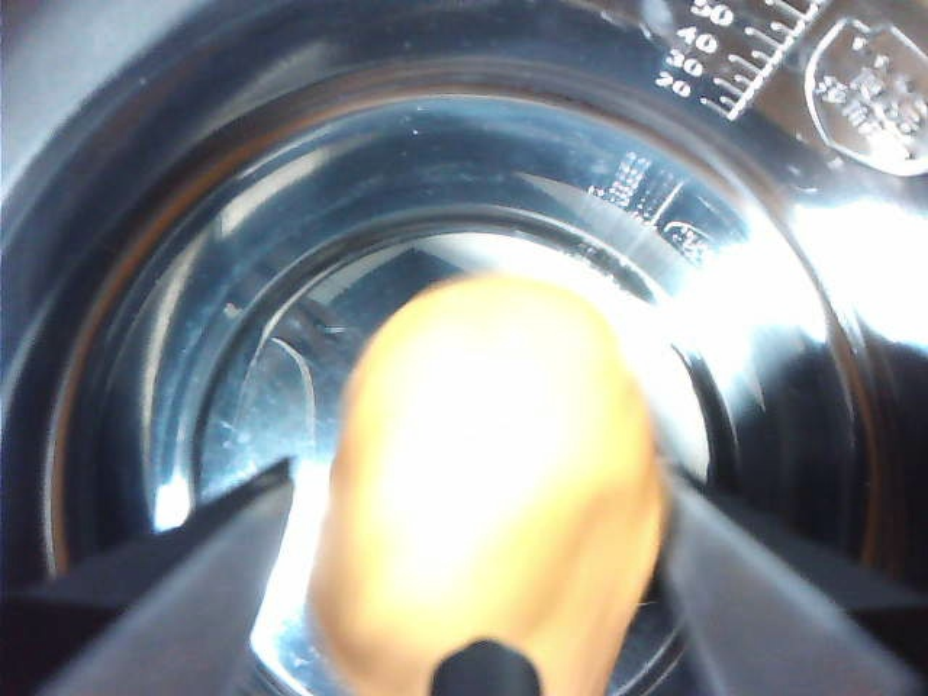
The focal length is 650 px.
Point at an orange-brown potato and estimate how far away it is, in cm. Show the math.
Pixel: (493, 464)
Edges: (473, 643), (530, 281)
Size in the image = sqrt((530 - 473)**2 + (643 - 281)**2) = 366 px
True size ~ 5.7 cm
Depth = focal length * true size / size in the image = 650 * 5.7 / 366 = 10.1 cm
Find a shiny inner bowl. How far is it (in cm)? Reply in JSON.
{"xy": [144, 231], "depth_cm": 14.1}
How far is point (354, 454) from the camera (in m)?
0.103
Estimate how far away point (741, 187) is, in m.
0.139
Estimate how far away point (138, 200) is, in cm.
13.6
